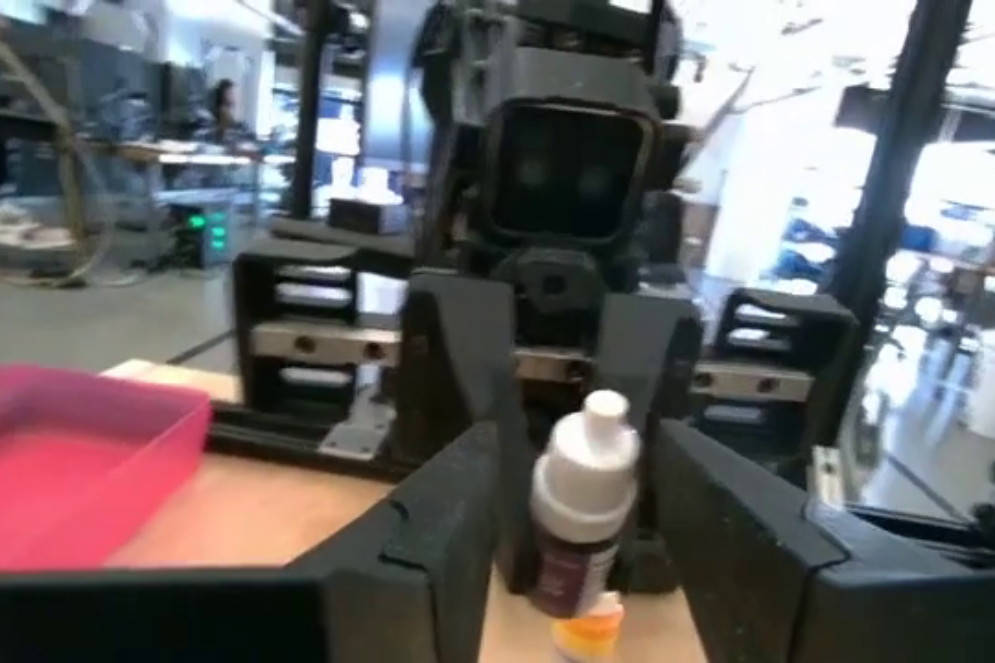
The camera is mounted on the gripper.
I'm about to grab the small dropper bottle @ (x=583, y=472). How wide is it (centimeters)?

1.8 centimeters

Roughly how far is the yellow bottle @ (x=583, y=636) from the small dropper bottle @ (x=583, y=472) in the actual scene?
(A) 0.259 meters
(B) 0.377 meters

(A) 0.259 meters

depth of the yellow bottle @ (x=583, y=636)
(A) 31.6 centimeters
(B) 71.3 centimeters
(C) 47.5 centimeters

(A) 31.6 centimeters

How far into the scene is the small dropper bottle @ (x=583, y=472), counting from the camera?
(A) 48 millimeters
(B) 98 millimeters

(B) 98 millimeters

